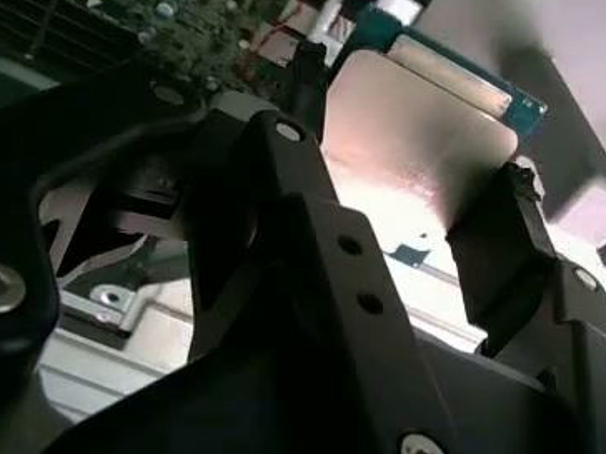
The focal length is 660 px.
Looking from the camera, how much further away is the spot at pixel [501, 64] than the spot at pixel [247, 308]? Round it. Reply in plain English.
Depth-wise, the spot at pixel [501, 64] exceeds the spot at pixel [247, 308] by 0.27 m.

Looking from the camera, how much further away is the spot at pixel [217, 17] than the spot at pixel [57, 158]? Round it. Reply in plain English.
Depth-wise, the spot at pixel [217, 17] exceeds the spot at pixel [57, 158] by 0.26 m.

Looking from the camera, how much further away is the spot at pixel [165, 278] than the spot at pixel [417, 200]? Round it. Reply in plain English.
Depth-wise, the spot at pixel [165, 278] exceeds the spot at pixel [417, 200] by 0.11 m.

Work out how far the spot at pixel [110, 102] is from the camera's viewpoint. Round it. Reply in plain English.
The spot at pixel [110, 102] is at a depth of 0.10 m.

